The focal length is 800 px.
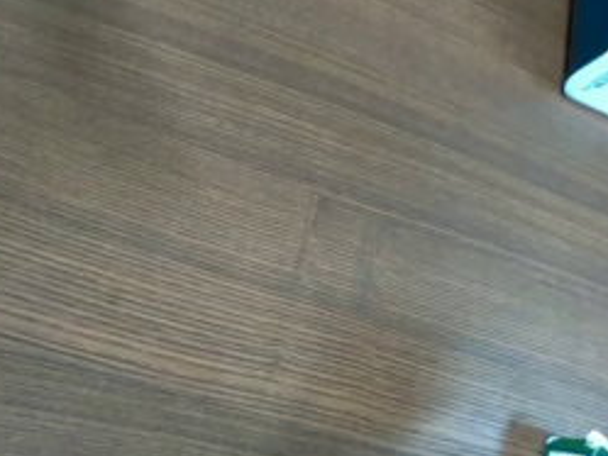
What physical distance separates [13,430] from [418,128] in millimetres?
234

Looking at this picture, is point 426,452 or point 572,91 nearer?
point 426,452

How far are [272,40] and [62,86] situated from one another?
103mm

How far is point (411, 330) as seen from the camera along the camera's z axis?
386mm

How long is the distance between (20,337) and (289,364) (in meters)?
0.113

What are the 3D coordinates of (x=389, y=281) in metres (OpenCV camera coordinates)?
(0.041, 0.025, 0.385)

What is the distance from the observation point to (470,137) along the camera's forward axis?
42.1 centimetres

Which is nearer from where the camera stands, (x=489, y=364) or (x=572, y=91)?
(x=489, y=364)

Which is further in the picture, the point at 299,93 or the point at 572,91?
the point at 572,91

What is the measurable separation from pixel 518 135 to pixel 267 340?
18.8cm

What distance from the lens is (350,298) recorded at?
374 mm

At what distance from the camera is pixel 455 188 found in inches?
16.15

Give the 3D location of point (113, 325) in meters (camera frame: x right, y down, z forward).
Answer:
(-0.076, 0.038, 0.324)

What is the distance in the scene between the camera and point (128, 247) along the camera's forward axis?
331 mm

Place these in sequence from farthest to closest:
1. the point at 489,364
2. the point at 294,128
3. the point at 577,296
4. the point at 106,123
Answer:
the point at 577,296
the point at 489,364
the point at 294,128
the point at 106,123

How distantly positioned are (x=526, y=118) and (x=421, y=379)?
16.1 centimetres

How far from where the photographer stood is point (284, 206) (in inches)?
14.37

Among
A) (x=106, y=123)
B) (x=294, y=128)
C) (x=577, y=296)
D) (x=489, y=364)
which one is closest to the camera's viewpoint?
(x=106, y=123)

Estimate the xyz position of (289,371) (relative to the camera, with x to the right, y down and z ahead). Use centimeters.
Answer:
(-0.6, 6.2, 35.5)

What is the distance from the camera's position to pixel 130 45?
1.124ft

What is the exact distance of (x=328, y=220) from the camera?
0.375 meters

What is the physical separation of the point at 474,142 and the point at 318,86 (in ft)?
0.314

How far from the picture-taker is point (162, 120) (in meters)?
0.344
